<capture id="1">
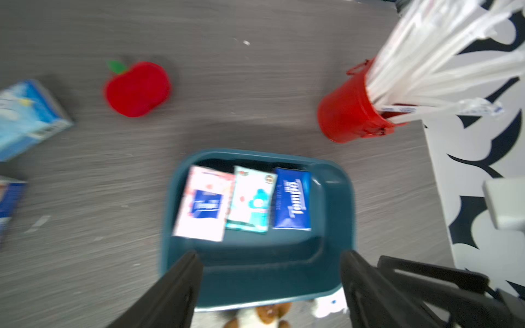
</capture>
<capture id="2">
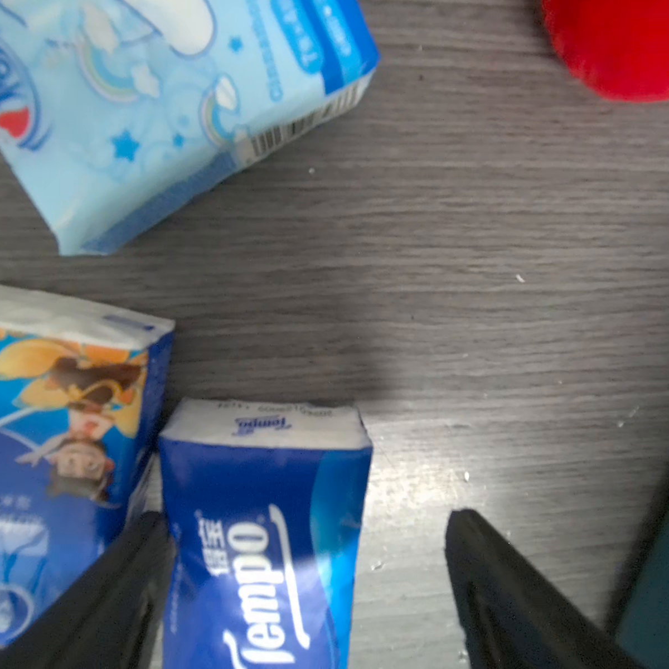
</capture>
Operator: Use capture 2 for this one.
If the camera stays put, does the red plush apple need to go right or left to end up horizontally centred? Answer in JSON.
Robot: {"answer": "left"}
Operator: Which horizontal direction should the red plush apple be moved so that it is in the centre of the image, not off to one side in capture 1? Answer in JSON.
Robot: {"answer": "right"}
